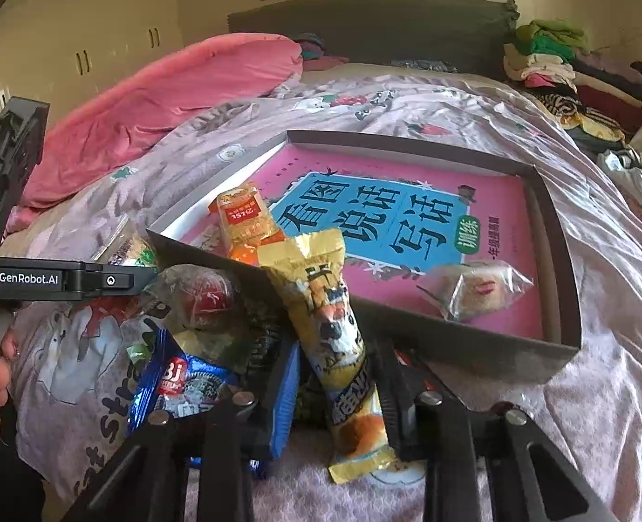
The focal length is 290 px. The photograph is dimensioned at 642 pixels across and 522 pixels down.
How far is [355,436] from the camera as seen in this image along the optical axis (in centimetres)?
10.3

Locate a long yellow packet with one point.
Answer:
(337, 345)

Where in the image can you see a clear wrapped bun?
[472,289]

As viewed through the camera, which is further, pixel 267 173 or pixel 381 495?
pixel 267 173

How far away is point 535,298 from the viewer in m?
0.15

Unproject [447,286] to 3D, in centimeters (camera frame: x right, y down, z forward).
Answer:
(6.0, 1.2, 12.5)

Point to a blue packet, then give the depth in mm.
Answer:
(179, 382), 108 mm

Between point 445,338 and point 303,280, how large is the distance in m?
0.07

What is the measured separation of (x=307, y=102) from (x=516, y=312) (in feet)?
1.77

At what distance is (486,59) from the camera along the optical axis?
1280 mm

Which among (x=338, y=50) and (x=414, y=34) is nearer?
(x=414, y=34)

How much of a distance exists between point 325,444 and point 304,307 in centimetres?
6.9

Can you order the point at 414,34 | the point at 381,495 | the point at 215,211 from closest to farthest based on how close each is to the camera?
1. the point at 381,495
2. the point at 215,211
3. the point at 414,34

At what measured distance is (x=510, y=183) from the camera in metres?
0.24

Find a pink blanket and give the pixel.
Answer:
(165,98)

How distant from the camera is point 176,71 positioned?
647 mm

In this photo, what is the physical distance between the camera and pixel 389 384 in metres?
0.09

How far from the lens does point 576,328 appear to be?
0.321 ft

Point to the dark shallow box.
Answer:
(435, 340)

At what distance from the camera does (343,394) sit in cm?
10.7

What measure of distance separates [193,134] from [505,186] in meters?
0.56

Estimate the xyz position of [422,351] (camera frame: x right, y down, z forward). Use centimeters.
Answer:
(5.3, 4.7, 13.8)
